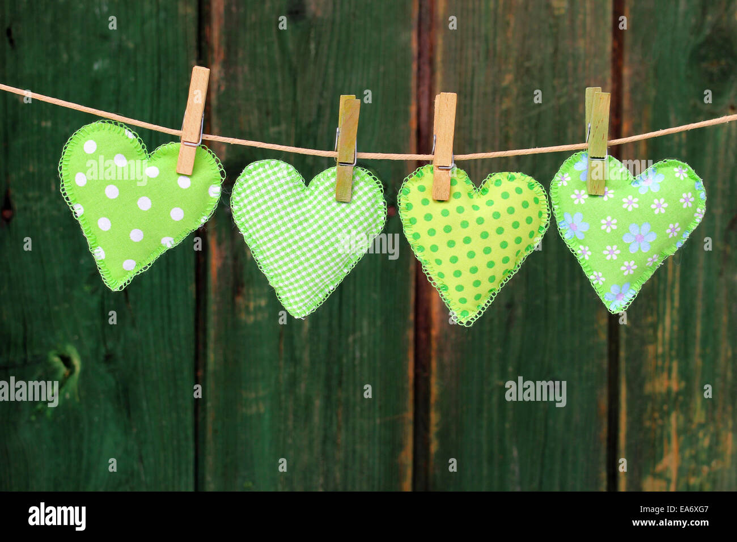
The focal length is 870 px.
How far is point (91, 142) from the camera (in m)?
0.580
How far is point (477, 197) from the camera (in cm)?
58.4
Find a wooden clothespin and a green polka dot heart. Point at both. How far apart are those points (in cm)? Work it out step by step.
Wooden clothespin: at (193, 119), depth: about 56.6 cm
Green polka dot heart: at (134, 196), depth: about 57.8 cm
Difference across the image: about 6.4 cm
Depth difference = 57.8 - 56.6 = 1.2 cm
Straight-line distance = sqrt(difference across the image^2 + depth difference^2) = sqrt(6.4^2 + 1.2^2) = 6.5 cm
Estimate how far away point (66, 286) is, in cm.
67.2
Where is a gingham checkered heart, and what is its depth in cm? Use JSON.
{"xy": [306, 228], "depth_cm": 58.0}
